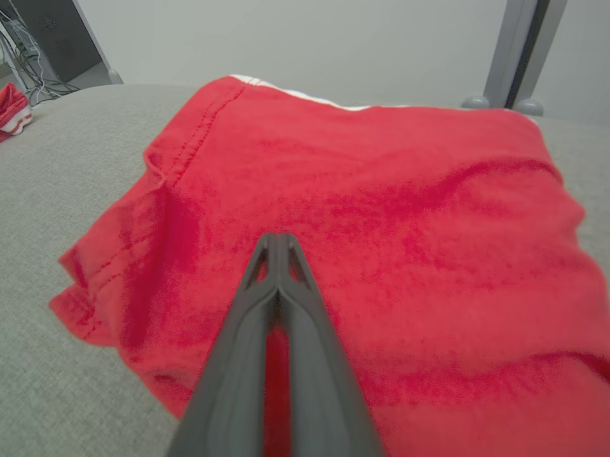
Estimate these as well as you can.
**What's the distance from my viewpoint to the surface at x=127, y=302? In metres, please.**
Approx. 0.093 m.

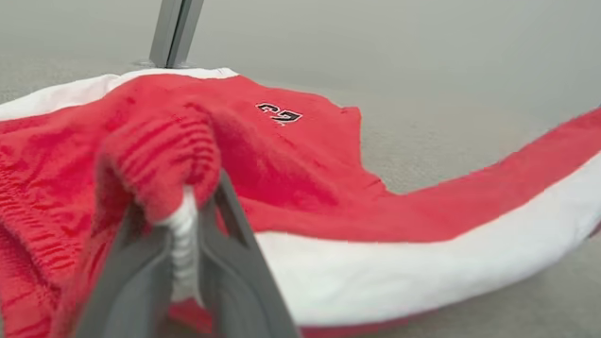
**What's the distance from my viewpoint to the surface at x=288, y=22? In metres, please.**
Approx. 0.745 m.

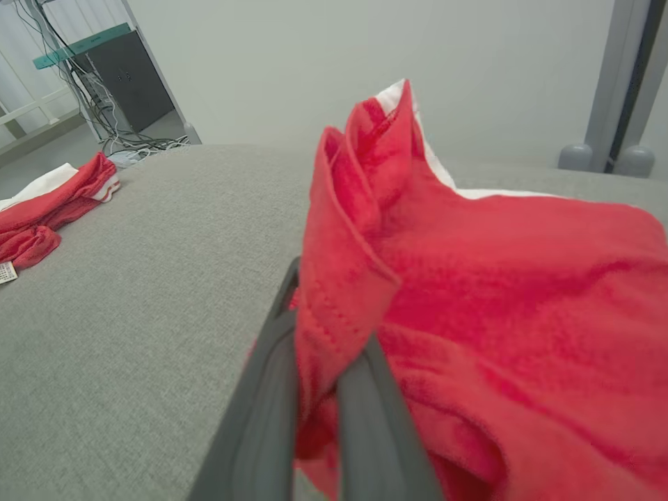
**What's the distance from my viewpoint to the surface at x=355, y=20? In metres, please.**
Approx. 0.534 m.

